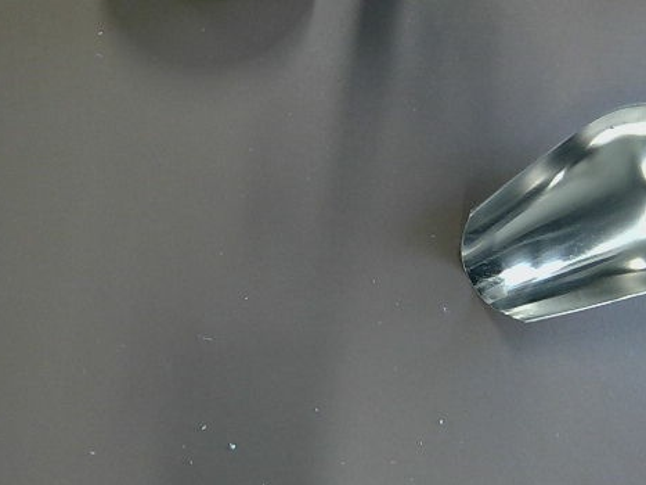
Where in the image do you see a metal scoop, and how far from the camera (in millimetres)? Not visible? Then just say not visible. (606, 212), 340 millimeters
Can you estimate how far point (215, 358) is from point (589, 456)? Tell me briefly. Estimated: 216 millimeters.
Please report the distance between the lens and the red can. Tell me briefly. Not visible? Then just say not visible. not visible
